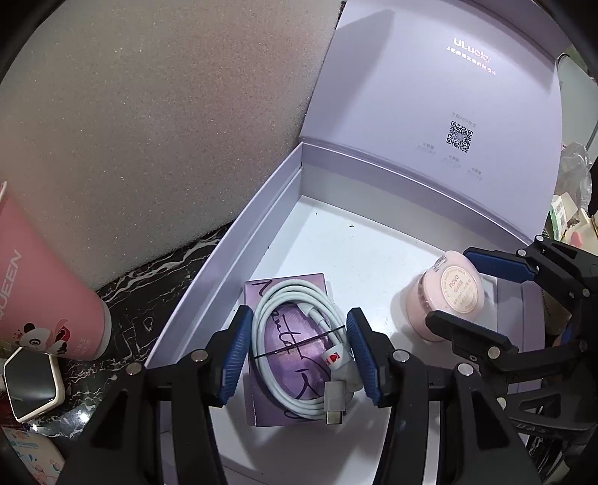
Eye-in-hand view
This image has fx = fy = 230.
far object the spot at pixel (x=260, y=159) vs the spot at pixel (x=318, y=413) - The spot at pixel (x=260, y=159).
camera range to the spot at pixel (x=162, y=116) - 9.3 cm.
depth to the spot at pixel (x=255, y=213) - 13.2 cm.
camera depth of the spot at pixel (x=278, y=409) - 10.1 cm.
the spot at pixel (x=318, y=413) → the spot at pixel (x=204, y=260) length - 13.4 cm.
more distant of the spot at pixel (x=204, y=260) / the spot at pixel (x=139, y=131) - The spot at pixel (x=204, y=260).
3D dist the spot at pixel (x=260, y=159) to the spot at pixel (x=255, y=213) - 5.1 cm.
